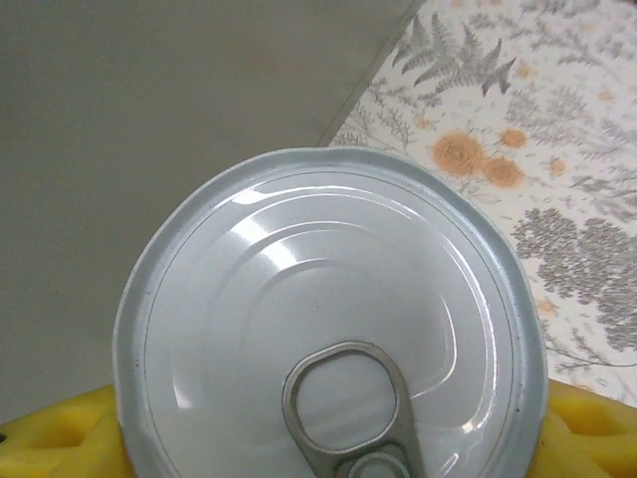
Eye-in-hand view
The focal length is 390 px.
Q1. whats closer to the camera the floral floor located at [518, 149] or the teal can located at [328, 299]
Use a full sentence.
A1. Of the teal can located at [328, 299] and the floral floor located at [518, 149], the one nearer the lens is the teal can.

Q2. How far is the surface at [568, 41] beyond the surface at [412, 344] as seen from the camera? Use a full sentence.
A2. The depth gap between the surface at [412, 344] and the farther surface at [568, 41] is 323 millimeters.

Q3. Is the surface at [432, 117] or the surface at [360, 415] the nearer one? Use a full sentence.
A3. Of the surface at [360, 415] and the surface at [432, 117], the one nearer the lens is the surface at [360, 415].

